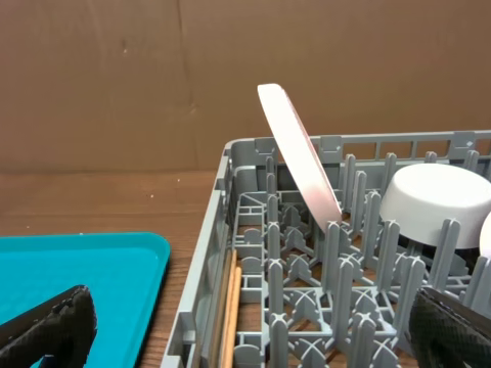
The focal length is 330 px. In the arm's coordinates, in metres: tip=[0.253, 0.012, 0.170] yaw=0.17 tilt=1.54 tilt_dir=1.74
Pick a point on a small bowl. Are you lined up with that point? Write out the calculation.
Small bowl: pixel (436, 192)
Spot straight below the gripper: below the picture
Error right in the picture ≈ 0.183 m
Error up in the picture ≈ 0.228 m
Picture right, in the arm's axes = (cos(yaw), sin(yaw)) = (cos(0.17), sin(0.17)) = (0.986, 0.169)
Picture up, in the arm's axes = (-sin(yaw), cos(yaw)) = (-0.169, 0.986)
Move = error right × picture right + error up × picture up = 0.183 × (0.986, 0.169) + 0.228 × (-0.169, 0.986) = (0.142, 0.256) m
Target = tip + move = (0.253, 0.012) + (0.142, 0.256) = (0.395, 0.268) m
Length of the move = √(0.142² + 0.256²) = 0.293 m
Lined up (within 0.02 m)? 0.293 ≥ 0.02, so no
